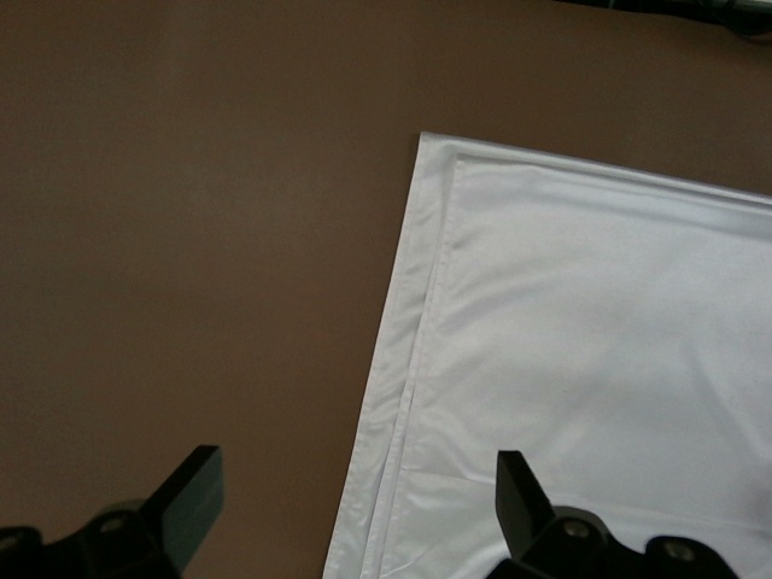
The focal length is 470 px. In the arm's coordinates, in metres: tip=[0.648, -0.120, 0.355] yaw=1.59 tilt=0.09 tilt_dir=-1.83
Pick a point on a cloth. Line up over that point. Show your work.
Cloth: at (579, 339)
Spot straight below the gripper: (408, 330)
Offset right in the image ~ 0.185 m
Offset up in the image ~ -0.011 m
Image right, in the arm's axes = (cos(yaw), sin(yaw)) = (cos(1.59), sin(1.59)) = (-0.019, 1.000)
Image up, in the arm's axes = (-sin(yaw), cos(yaw)) = (-1.000, -0.019)
Move = offset right * image right + offset up * image up = 0.185 * (-0.019, 1.000) + (-0.011) * (-1.000, -0.019) = (0.007, 0.185) m
Goal = tip + move = (0.648, -0.120) + (0.007, 0.185) = (0.655, 0.065) m
Length of the move = sqrt(0.007**2 + 0.185**2) = 0.185 m
Lined up already (within 0.02 m)? 0.185 >= 0.02, so no
